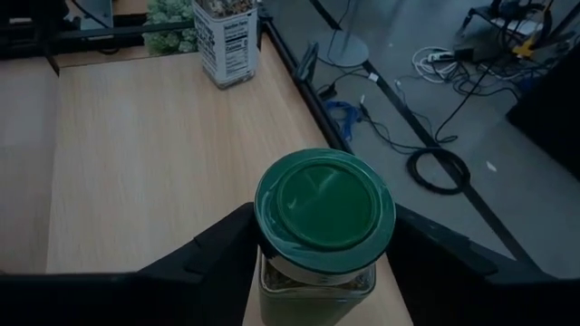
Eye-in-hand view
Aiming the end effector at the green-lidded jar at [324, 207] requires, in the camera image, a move up.
